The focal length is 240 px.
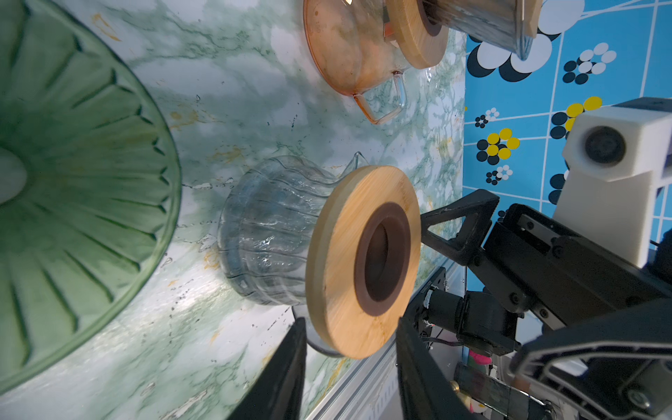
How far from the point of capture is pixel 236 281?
0.156 meters

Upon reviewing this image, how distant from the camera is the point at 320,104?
23.2 cm

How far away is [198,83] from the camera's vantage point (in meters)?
0.151

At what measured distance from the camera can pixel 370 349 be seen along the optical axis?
5.10 inches

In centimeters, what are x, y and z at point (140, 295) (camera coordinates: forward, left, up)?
(13.6, 12.2, -5.5)

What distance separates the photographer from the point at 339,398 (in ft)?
0.941

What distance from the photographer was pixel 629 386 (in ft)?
0.356

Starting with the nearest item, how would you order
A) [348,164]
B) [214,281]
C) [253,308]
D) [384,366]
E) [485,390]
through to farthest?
[214,281] < [253,308] < [348,164] < [384,366] < [485,390]

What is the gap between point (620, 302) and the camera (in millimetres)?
125

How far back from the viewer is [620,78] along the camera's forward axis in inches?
18.85

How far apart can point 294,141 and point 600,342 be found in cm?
21.5

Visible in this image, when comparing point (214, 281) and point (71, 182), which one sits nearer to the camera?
point (71, 182)

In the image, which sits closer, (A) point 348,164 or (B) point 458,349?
(A) point 348,164

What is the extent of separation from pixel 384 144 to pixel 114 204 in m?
0.274

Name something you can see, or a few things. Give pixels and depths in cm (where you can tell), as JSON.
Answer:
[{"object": "amber carafe", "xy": [349, 48], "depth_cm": 19.6}, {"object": "clear ribbed jug", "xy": [265, 233]}]

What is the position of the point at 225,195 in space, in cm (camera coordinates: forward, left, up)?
(17.0, 9.0, -0.1)

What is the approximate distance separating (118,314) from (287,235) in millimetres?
100

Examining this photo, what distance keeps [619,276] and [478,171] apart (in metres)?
0.591
